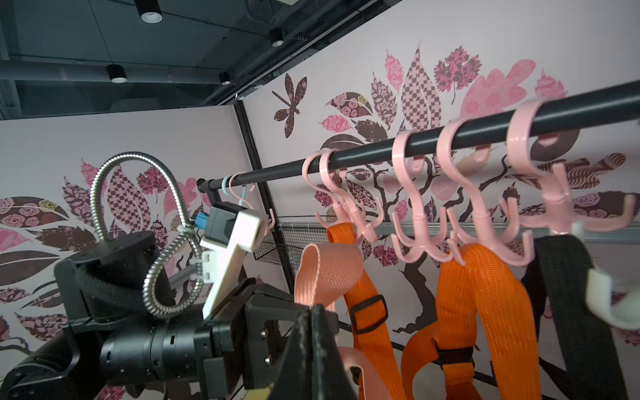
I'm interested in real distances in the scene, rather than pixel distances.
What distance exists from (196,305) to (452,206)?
2.038 feet

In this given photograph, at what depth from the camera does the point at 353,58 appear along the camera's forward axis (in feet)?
2.03

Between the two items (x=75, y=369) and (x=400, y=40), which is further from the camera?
(x=400, y=40)

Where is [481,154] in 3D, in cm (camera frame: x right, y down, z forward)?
(12.8, -2.6, 16.8)

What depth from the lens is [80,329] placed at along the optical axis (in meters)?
0.19

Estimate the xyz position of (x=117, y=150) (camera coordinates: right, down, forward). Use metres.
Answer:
(-0.556, -0.110, 0.641)

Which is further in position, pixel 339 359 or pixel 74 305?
pixel 74 305

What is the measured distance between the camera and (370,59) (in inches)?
23.37

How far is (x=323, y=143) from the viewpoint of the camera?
2.508 feet

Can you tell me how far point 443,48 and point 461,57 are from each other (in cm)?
4.3

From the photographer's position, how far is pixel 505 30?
0.44 m

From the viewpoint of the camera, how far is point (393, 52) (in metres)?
0.56

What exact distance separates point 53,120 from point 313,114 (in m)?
0.68

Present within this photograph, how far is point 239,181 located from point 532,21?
0.61 meters

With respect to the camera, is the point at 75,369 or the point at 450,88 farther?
the point at 450,88

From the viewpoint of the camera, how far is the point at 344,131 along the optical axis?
704 mm

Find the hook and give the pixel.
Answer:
[421, 242]

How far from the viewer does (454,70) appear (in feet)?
1.64
